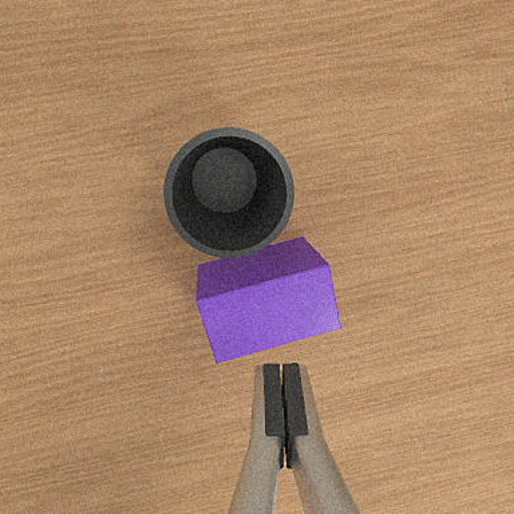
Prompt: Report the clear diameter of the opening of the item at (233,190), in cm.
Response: about 5.2 cm

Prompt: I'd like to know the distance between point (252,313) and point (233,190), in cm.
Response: about 7.8 cm

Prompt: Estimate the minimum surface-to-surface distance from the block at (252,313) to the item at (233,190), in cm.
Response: about 1.9 cm

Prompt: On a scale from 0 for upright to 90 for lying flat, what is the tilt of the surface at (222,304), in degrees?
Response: about 90 degrees

